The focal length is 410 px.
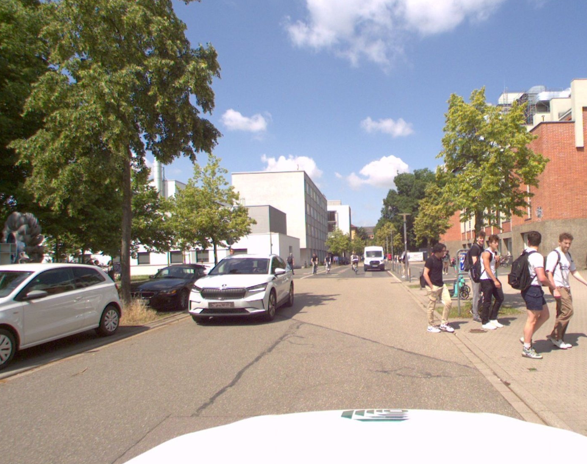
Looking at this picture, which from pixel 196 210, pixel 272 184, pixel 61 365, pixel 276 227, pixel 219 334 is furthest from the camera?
pixel 272 184

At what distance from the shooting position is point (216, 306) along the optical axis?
9.50m

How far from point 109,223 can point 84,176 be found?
9.21 m

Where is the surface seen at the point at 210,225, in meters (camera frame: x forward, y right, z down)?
(30.14, -5.46, -0.42)

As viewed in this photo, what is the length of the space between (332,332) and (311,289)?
34.8 ft

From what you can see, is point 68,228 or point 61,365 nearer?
point 61,365

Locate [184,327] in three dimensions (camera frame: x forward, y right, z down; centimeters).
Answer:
(982, -236, 214)

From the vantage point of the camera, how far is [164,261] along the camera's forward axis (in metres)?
53.1

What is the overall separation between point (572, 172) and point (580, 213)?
2.46 metres

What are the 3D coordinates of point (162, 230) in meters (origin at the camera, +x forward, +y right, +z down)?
(33.19, -9.42, -0.06)

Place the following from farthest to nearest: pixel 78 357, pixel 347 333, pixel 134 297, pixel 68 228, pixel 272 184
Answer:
pixel 272 184, pixel 68 228, pixel 134 297, pixel 347 333, pixel 78 357

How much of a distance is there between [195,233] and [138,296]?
17.4 meters

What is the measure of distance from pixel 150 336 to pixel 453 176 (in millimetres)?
8422

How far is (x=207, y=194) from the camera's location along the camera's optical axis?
30859 millimetres

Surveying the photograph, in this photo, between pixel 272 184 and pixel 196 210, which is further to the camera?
pixel 272 184

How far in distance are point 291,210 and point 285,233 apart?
858cm

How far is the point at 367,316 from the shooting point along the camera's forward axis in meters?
10.2

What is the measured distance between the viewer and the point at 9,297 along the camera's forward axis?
683cm

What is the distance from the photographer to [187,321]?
1082 centimetres

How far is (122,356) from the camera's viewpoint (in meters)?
7.15

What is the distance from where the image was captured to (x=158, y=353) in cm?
727

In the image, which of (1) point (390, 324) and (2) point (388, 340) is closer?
(2) point (388, 340)

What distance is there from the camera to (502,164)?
372 inches
